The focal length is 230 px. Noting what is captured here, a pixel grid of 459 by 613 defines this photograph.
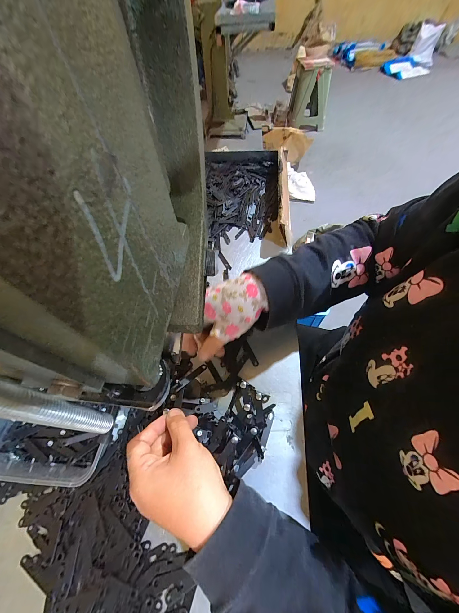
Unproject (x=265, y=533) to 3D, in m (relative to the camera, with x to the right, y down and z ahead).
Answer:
(0.028, 0.180, 0.184)

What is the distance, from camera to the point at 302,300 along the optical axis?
0.28m

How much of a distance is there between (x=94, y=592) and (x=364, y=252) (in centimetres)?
46.0

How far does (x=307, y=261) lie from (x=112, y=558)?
376 millimetres

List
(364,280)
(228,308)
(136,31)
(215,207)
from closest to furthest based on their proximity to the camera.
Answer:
(136,31) → (228,308) → (364,280) → (215,207)

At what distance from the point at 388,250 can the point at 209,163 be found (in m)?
0.50

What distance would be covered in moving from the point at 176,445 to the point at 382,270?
31.3 cm

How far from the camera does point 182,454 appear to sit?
0.21m

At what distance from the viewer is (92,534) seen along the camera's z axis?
0.791 ft

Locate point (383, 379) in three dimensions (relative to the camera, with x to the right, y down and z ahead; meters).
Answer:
(0.162, 0.077, 0.244)

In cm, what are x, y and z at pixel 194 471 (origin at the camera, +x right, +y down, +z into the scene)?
(-3.0, 13.9, 19.6)

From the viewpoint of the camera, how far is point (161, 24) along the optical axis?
11.6 centimetres

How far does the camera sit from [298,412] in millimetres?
300

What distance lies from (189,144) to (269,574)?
0.30m

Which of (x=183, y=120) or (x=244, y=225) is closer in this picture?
(x=183, y=120)

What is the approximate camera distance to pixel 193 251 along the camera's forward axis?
17.3 cm

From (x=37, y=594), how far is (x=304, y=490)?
0.28 m

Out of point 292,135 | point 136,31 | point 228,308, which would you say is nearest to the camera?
point 136,31

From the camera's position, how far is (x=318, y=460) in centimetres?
38.2

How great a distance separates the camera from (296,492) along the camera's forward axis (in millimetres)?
257

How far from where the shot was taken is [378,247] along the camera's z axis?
0.962 feet

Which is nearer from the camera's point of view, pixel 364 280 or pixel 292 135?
pixel 364 280

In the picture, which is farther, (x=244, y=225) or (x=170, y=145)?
(x=244, y=225)
